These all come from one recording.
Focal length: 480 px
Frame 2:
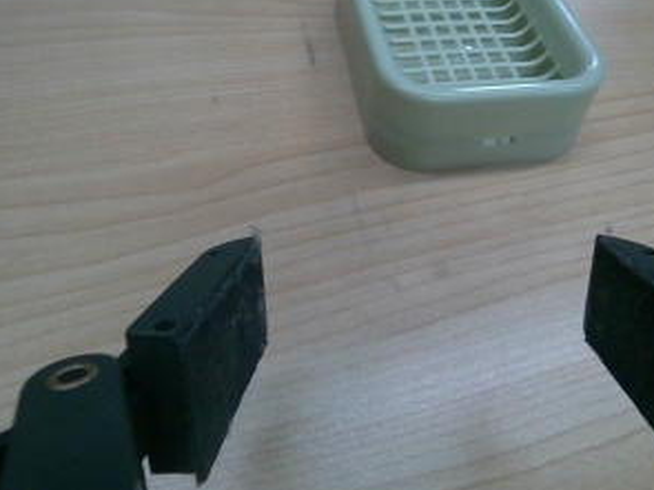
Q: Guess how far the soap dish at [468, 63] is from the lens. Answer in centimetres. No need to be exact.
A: About 18cm
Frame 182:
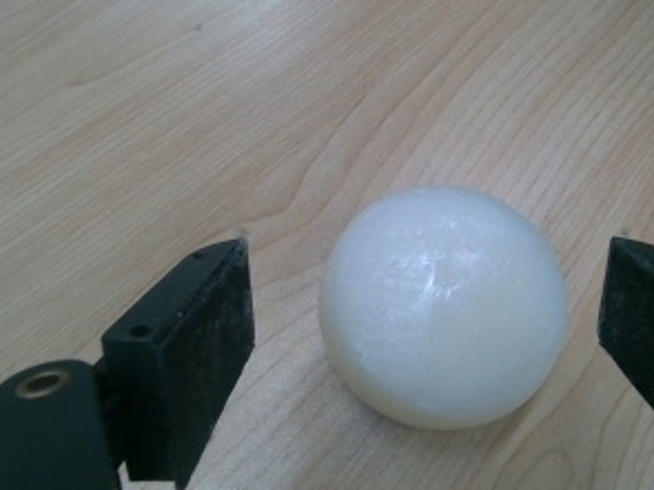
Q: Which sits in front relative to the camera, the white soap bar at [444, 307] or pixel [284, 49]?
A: The white soap bar at [444, 307]
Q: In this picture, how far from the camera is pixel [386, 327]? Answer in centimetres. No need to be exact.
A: About 11cm
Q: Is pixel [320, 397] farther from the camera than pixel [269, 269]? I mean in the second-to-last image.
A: No
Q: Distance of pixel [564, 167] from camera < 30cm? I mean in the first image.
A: Yes
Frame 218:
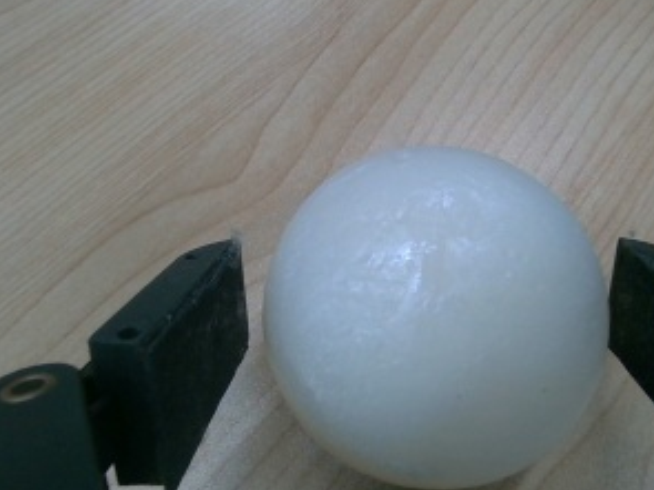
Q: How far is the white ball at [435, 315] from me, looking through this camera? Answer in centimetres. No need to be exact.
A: About 8cm
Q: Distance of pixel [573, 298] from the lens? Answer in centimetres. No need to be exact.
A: About 8cm
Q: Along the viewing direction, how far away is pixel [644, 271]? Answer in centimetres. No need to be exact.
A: About 8cm
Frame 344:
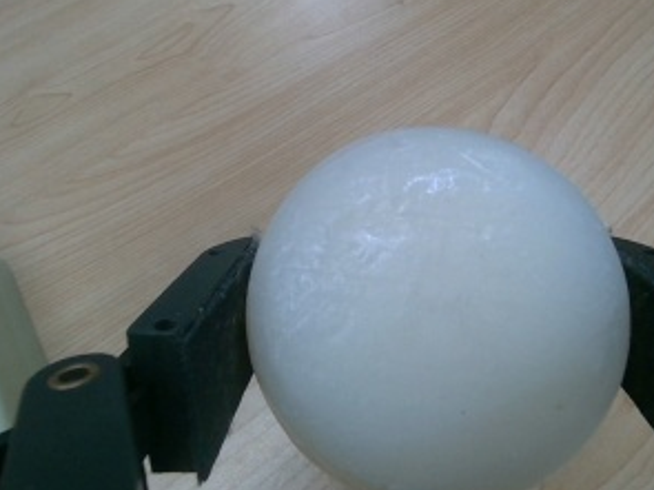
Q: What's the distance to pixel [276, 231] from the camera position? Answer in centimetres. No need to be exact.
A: About 8cm
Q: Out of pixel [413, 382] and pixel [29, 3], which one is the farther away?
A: Pixel [29, 3]
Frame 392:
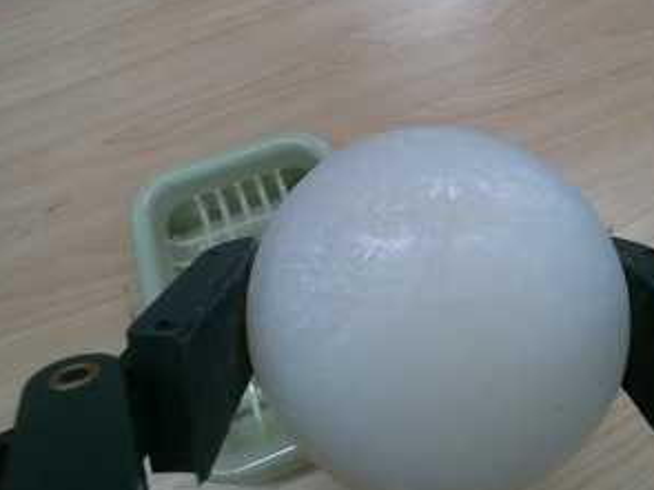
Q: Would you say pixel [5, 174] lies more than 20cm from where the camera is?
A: Yes
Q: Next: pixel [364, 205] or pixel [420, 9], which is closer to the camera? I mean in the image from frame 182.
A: Pixel [364, 205]
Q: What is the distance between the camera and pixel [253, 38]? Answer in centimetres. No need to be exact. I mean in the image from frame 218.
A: About 15cm
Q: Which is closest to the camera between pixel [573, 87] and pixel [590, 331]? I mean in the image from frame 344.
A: Pixel [590, 331]
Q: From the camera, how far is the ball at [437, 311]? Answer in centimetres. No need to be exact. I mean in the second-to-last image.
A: About 7cm
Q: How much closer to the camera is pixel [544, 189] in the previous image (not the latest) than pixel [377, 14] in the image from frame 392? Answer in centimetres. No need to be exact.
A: 20cm
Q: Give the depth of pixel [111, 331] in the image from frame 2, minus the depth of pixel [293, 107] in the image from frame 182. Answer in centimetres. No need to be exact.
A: -5cm
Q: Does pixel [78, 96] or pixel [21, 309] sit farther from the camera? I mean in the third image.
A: Pixel [78, 96]
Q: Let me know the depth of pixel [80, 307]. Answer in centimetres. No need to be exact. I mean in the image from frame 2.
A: About 15cm
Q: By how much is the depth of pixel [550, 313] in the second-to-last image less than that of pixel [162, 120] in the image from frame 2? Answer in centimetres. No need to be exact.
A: 12cm
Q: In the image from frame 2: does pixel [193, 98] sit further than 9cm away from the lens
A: Yes
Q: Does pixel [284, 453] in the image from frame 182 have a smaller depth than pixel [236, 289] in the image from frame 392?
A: No
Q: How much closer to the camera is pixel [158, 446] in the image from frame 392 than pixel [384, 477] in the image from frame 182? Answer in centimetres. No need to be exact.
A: 6cm
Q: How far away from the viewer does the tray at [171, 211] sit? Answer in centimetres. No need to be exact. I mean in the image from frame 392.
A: About 20cm
